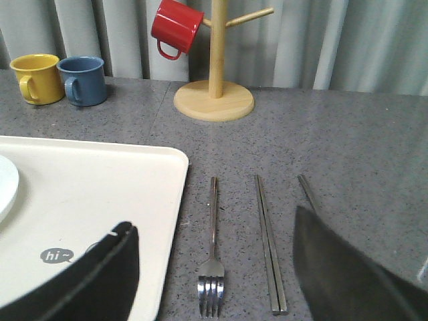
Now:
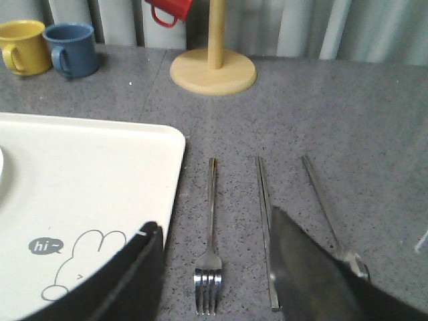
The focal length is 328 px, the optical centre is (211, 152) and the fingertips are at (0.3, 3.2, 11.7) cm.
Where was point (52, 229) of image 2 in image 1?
[63, 240]
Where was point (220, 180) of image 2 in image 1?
[221, 197]
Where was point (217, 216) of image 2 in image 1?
[219, 229]
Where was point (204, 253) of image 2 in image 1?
[207, 261]
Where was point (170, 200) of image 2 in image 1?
[174, 215]
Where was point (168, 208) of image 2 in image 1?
[172, 221]
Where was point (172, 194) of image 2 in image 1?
[176, 209]
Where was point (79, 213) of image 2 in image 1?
[89, 226]
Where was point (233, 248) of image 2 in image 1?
[234, 258]
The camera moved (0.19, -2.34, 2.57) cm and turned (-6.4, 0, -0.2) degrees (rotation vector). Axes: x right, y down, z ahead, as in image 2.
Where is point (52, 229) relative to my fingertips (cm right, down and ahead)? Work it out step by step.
Match in image 1: (63, 240)
Lens distortion: small
Without the rotation = (63, 240) rotated by (6.4, 0, 0.2) degrees = (66, 201)
Shift in y = 201 - 229 = -28 px
Pixels from centre = 201 - 152 = 49 px
Depth = (focal length * move down - pixels from centre * move ahead) / shift = (328 * (-2.34) - 49 * 2.57) / (-28) = (-767.52 - 125.93) / (-28) = -893.45 / (-28) = 31.9 cm
Right of the camera ≈ -15.3 cm
Down from the camera ≈ 7.3 cm
From the fingertips = (right, down, depth) - fingertips = (-15.3, 7.3, 31.9) - (0.3, 3.2, 11.7) = (-15.6, 4.1, 20.2) cm
Between the fingers? no
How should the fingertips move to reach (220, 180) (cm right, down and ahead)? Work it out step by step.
Match in image 1: (221, 197)
Lens distortion: small
Without the rotation = (221, 197) rotated by (6.4, 0, 0.2) degrees = (221, 160)
Shift in y = 160 - 180 = -20 px
Pixels from centre = 160 - 152 = 8 px
Depth = (focal length * move down - pixels from centre * move ahead) / shift = (328 * (-2.34) - 8 * 2.57) / (-20) = (-767.52 - 20.56) / (-20) = -788.08 / (-20) = 39.4 cm
Right of the camera = (x - centre x) * depth / focal length = (220 - 211) * 39.4 / 328 = 1.1 cm
Down from the camera = (y - centre y) * depth / focal length = (180 - 152) * 39.4 / 328 = 3.4 cm
From the fingertips = (right, down, depth) - fingertips = (1.1, 3.4, 39.4) - (0.3, 3.2, 11.7) = (0.8, 0.2, 27.7) cm
Between the fingers? no
